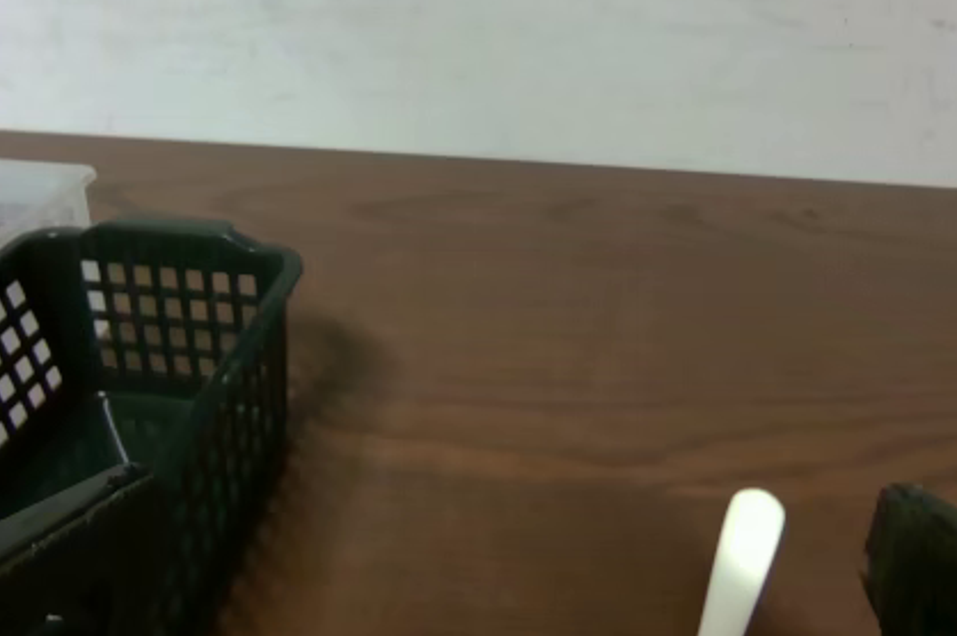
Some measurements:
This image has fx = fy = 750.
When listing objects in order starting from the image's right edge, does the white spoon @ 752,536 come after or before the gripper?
before

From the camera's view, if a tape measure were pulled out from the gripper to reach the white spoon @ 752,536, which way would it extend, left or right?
right

